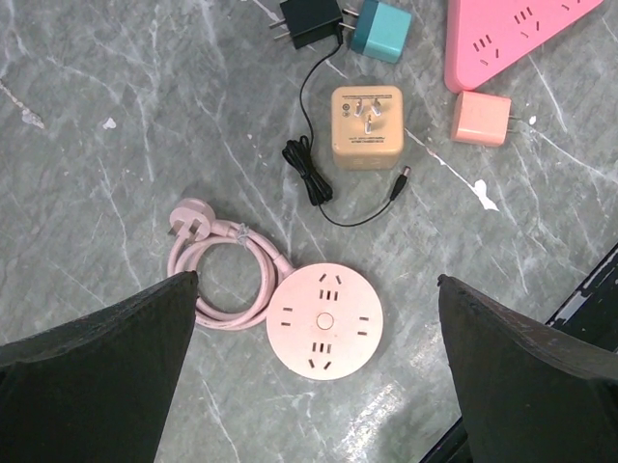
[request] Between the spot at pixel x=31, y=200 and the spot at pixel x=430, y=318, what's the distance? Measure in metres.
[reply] 0.399 meters
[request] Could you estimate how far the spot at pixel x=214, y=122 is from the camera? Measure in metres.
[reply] 0.401 meters
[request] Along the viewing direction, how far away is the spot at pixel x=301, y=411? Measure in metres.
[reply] 0.391 meters
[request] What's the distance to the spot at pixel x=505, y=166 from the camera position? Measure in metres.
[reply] 0.376 meters
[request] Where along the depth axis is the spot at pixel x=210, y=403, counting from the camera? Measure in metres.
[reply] 0.399 meters
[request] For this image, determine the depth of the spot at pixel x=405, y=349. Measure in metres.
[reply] 0.383 meters
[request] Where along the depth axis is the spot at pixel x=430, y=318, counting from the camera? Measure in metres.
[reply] 0.381 meters
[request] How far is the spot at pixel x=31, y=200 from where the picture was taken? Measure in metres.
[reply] 0.416 meters
